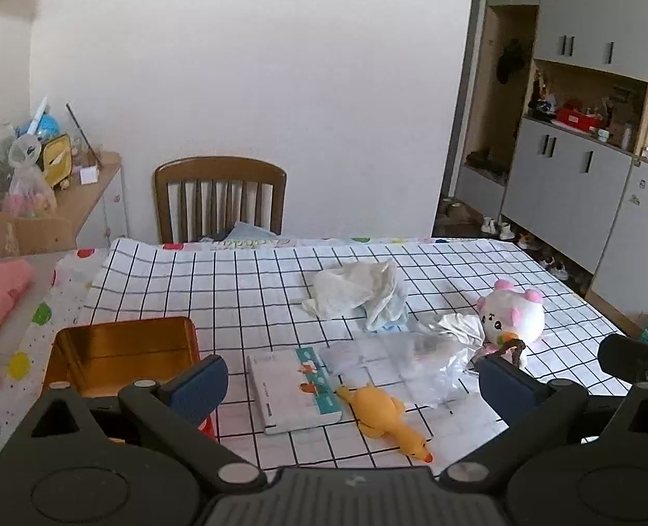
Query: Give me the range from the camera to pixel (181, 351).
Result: 47.0 cm
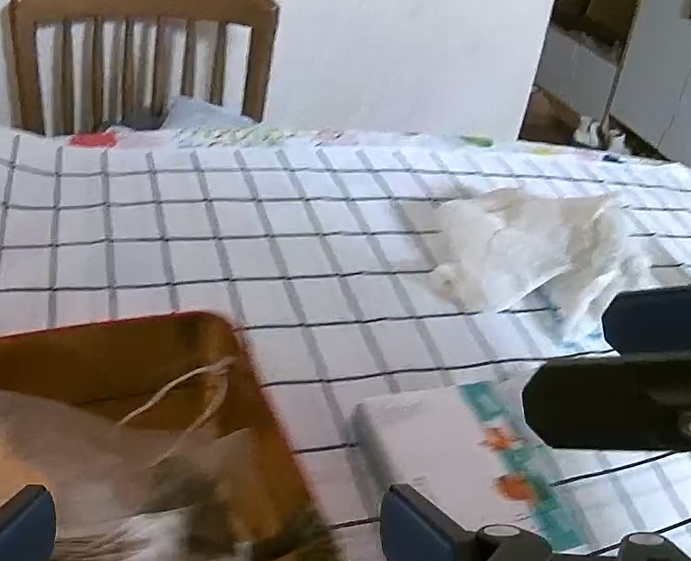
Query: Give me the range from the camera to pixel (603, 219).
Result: 44.9 cm
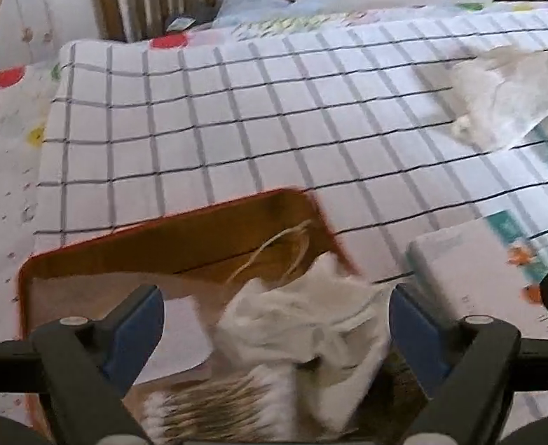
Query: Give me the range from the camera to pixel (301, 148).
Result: 43.3 cm
